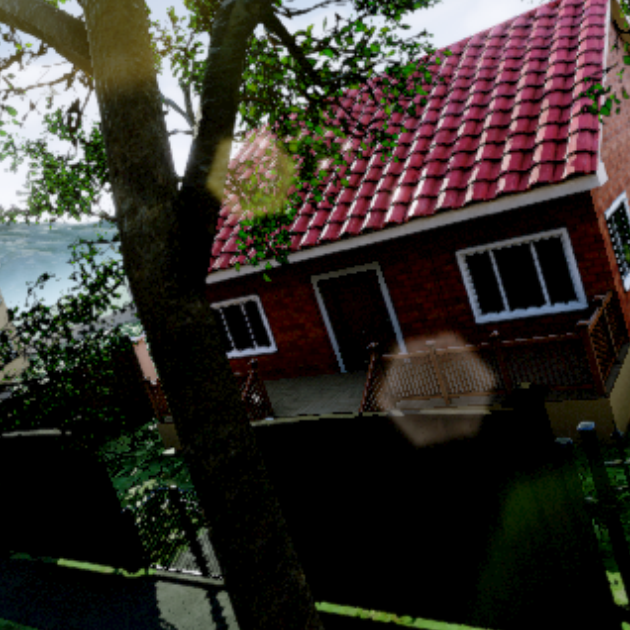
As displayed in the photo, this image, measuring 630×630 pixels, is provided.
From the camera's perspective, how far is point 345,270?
12926 millimetres

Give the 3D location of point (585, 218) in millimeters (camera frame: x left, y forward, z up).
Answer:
(-4369, 9993, 1596)

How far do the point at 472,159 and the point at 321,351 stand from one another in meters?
5.36

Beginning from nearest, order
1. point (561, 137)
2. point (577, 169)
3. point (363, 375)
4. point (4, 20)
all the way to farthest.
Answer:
point (4, 20)
point (577, 169)
point (561, 137)
point (363, 375)

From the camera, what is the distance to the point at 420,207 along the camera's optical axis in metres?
10.9

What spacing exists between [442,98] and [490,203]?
170 inches

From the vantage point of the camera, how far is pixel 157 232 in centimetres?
386

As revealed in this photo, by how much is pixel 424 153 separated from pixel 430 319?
10.8 feet

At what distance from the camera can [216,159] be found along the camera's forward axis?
4085 millimetres

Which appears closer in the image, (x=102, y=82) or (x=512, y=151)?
(x=102, y=82)

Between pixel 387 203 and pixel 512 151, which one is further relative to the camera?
pixel 387 203

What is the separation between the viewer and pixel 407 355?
10.5m

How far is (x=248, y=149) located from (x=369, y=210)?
727 cm

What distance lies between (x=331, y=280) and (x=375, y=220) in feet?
7.06

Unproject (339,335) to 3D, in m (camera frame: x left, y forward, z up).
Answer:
(-0.56, 13.70, -0.37)

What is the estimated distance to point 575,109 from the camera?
399 inches

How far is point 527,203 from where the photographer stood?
386 inches

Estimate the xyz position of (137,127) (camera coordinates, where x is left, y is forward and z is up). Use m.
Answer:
(1.07, 3.80, 1.16)

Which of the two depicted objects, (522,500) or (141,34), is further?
(522,500)

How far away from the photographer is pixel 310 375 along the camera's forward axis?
47.7 ft

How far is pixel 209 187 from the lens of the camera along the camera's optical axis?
4.06 metres

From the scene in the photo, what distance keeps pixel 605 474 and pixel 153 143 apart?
4.52 metres

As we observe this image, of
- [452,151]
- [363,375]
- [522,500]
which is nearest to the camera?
[522,500]
